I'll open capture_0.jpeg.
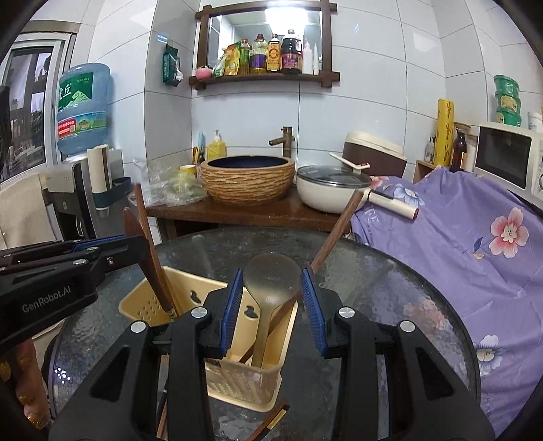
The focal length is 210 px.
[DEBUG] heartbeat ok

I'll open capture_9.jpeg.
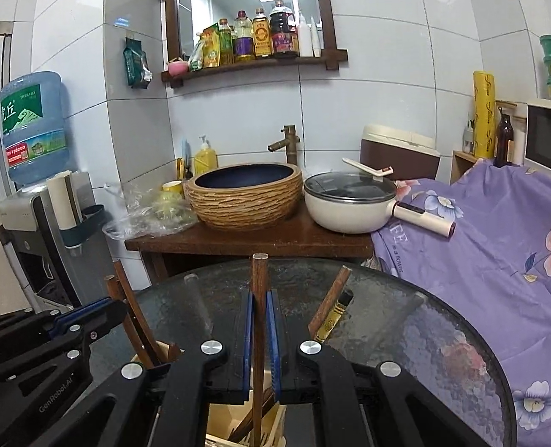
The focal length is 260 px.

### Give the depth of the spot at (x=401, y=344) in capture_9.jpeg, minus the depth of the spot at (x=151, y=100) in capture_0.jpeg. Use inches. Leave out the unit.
-11.9

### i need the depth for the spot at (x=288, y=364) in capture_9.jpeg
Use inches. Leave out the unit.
2.9

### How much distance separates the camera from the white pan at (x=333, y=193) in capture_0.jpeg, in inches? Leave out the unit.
25.3

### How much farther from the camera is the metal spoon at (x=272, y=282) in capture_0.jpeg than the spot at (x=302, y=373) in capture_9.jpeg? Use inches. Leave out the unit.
2.0

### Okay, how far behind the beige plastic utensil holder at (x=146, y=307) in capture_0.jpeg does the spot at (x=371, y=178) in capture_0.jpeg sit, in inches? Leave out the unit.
23.6

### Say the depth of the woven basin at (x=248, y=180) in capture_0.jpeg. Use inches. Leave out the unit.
27.0

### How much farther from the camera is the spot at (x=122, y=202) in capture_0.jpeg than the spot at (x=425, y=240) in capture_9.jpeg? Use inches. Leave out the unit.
6.6

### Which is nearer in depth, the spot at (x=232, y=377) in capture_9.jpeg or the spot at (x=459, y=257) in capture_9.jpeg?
spot at (x=232, y=377) in capture_9.jpeg

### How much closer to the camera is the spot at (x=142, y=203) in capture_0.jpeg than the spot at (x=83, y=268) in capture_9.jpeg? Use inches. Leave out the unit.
22.7

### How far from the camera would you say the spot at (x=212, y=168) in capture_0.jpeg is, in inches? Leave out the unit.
27.5

